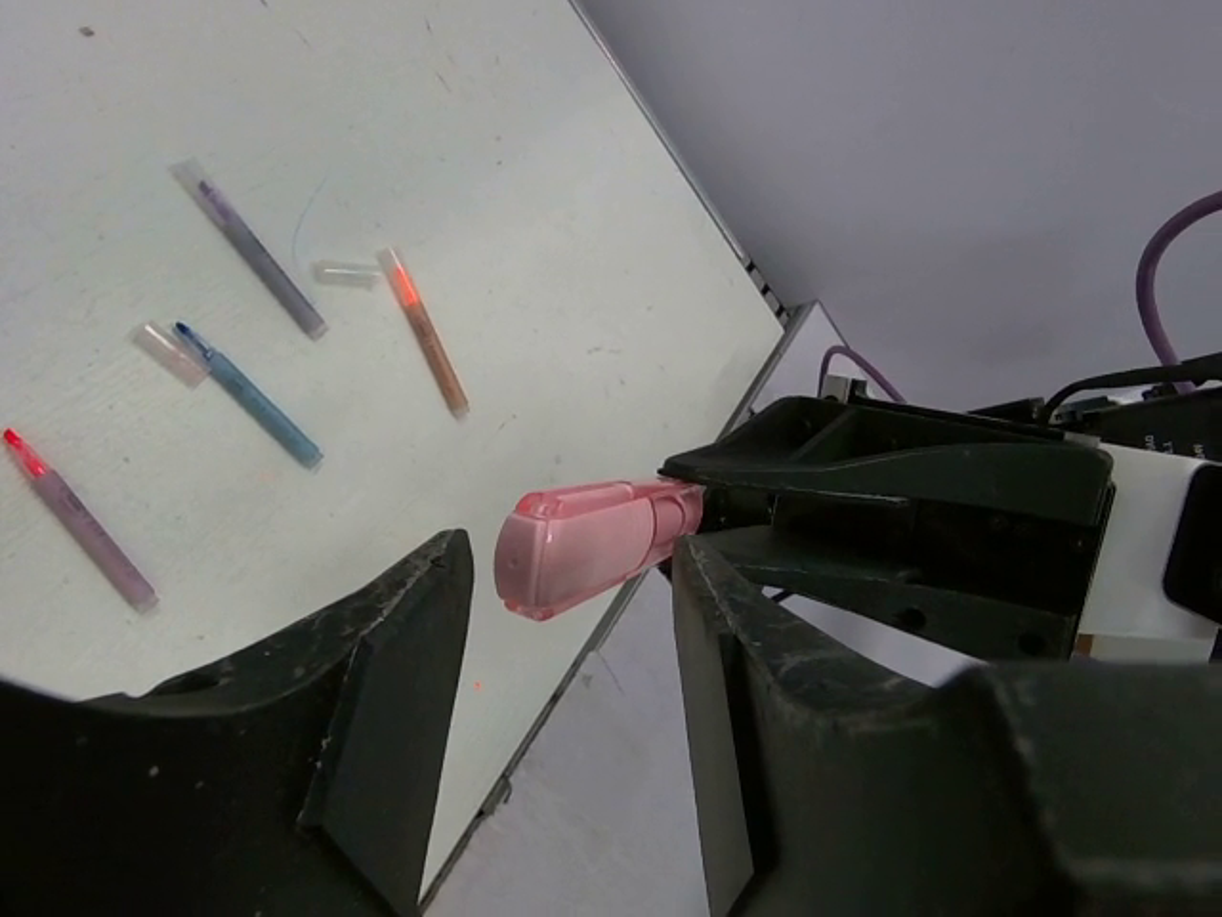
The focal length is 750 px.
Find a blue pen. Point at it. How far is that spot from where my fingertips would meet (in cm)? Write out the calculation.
Where the fingertips would meet: at (569, 550), depth ≈ 14.9 cm
Blue pen: at (226, 373), depth ≈ 41.6 cm
Forward = object depth - fingertip depth = 41.6 - 14.9 = 26.7 cm
Right of the fingertips ≈ -20.1 cm
Down from the fingertips ≈ -6.8 cm
Distance = √(forward² + right² + down²) = √(26.7² + (-20.1)² + (-6.8)²) = 34.1 cm
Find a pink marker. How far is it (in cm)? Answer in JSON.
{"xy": [569, 543], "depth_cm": 15.6}
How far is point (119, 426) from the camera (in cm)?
38.4
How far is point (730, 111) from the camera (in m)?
0.720
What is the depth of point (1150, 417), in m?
0.265
